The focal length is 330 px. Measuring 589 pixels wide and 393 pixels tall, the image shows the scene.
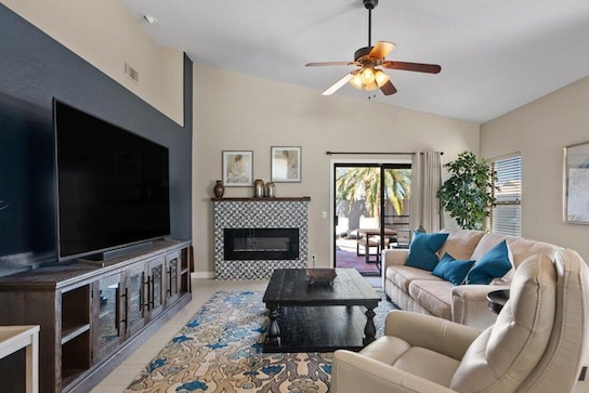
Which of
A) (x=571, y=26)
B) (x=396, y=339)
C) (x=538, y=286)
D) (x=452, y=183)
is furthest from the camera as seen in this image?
(x=452, y=183)

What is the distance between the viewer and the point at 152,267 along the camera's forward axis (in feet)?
11.0

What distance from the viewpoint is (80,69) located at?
120 inches

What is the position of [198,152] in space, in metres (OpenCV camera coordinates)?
(-1.68, -0.78, 5.89)

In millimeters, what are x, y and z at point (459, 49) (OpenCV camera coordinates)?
(1839, -1636, 3560)

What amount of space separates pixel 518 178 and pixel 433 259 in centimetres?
219

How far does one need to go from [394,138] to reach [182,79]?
373 centimetres

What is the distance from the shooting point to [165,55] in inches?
198

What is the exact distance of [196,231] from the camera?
5.86 metres

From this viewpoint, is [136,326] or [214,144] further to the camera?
[214,144]

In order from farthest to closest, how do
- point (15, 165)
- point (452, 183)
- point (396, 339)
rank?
point (452, 183) > point (15, 165) > point (396, 339)

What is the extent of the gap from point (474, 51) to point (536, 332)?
349cm

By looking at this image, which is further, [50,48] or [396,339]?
[50,48]

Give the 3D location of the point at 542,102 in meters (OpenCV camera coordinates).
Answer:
(3.27, -1.24, 4.16)

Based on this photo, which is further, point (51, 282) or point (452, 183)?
point (452, 183)

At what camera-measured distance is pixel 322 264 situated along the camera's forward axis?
5.84 metres

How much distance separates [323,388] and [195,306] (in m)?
2.40

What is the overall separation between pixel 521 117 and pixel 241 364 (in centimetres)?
491

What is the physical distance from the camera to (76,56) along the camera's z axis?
9.85 feet

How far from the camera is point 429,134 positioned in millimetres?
5838

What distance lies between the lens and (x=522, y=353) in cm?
102

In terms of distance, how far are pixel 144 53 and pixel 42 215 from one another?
2.80 m

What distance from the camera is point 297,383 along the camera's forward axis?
2312mm
